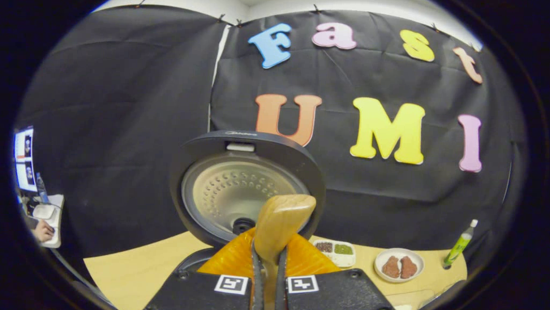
The picture puts the wooden spoon at pixel 280,223 at a depth of ninety-seven millimetres.
The picture puts the point at 291,283 at a depth of fifty-nine millimetres.
The picture puts the point at 358,213 at a depth of six hundred eighty-two millimetres.
The picture puts the point at 253,39 at a depth of eight hundred seventy-nine millimetres.
The picture puts the point at 327,155 at a depth of seven hundred fifty-two millimetres.
The picture puts the point at 347,55 at a depth of six hundred ninety millimetres.
The wooden spoon at pixel 280,223 lies at a distance from the point at 347,55 of about nine hundred forty-four millimetres.
